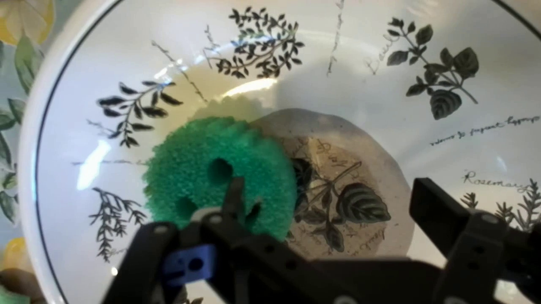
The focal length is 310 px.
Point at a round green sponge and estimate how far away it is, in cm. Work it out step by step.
Pixel: (190, 147)
Endpoints: (147, 164), (296, 183)
Size in the image = √((296 − 147)² + (183 − 164)²) = 150 px
Physical size ≈ 9.1 cm
Depth = focal length × physical size / size in the image = 310 × 9.1 / 150 = 18.8 cm
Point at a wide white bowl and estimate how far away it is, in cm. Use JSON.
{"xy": [346, 93], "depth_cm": 19.0}
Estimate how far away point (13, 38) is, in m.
0.253
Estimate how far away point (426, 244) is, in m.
0.202
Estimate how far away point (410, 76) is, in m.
0.172
